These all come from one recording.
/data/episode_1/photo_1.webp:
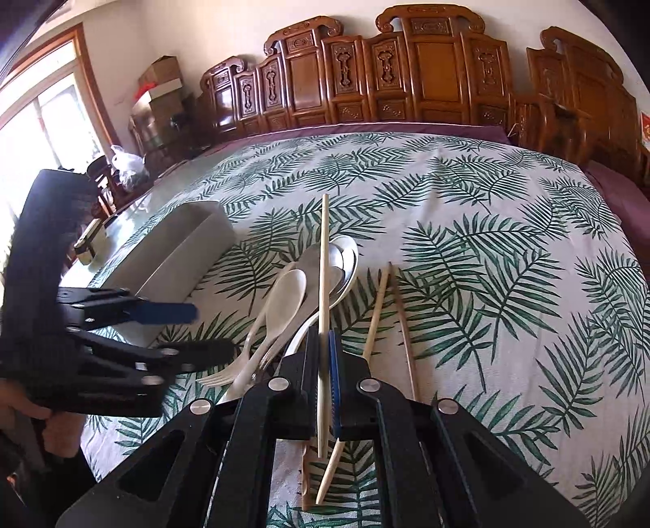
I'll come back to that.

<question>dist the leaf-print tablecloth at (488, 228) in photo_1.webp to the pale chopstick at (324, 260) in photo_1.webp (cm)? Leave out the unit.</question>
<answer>20.0</answer>
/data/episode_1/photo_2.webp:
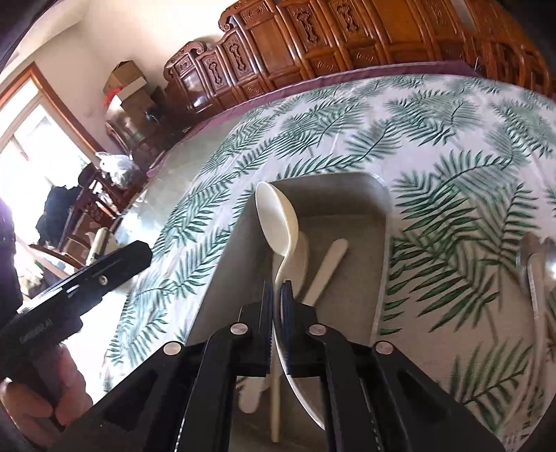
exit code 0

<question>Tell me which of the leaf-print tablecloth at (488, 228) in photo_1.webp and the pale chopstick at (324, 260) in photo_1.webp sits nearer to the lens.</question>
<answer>pale chopstick</answer>
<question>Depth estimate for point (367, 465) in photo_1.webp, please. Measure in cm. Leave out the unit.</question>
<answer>11.8</answer>
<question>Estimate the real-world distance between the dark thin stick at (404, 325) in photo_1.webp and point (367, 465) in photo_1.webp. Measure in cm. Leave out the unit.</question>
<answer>10.3</answer>
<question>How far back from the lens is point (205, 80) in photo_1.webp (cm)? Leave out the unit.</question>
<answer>131.5</answer>
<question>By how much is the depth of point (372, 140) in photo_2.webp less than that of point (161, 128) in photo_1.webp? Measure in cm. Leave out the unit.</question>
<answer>114.7</answer>
